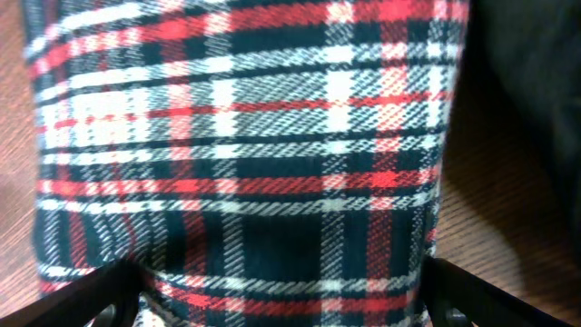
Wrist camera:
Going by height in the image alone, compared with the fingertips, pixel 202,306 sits lower.
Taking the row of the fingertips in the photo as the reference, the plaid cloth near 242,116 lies above it.
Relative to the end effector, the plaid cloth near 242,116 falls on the left.
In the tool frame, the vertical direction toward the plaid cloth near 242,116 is up.
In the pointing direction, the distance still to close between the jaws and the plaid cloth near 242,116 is 1.5 cm.
